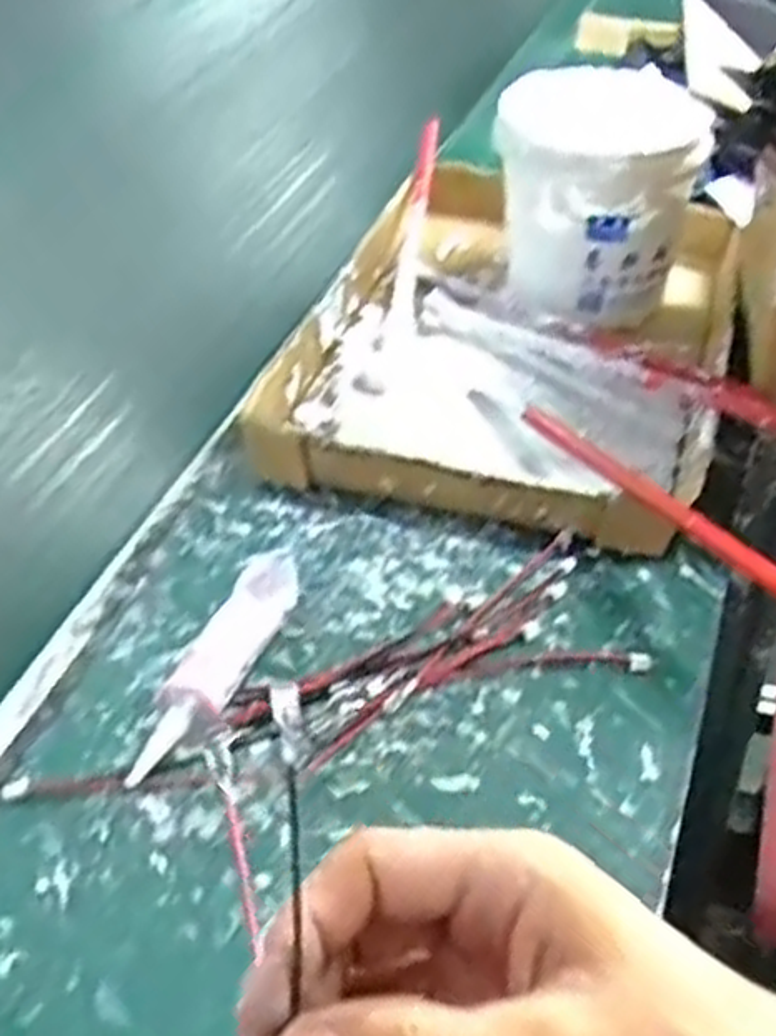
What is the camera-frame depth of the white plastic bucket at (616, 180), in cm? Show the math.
Edges: (603, 66), (603, 327)
Physical size across the line of sight ≈ 16.2 cm
Size in pixels = 327 - 66 = 261 px
Focal length ≈ 1080 px
Distance = focal length * physical size / size in pixels = 1080 * 16.2 / 261 = 67.0 cm
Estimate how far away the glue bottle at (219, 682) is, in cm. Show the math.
Edges: (290, 553), (126, 788)
Physical size across the line of sight ≈ 12.2 cm
Size in pixels = sqrt((290 - 126)^2 + (788 - 553)^2) = 287 px
Distance = focal length * physical size / size in pixels = 1080 * 12.2 / 287 = 45.9 cm
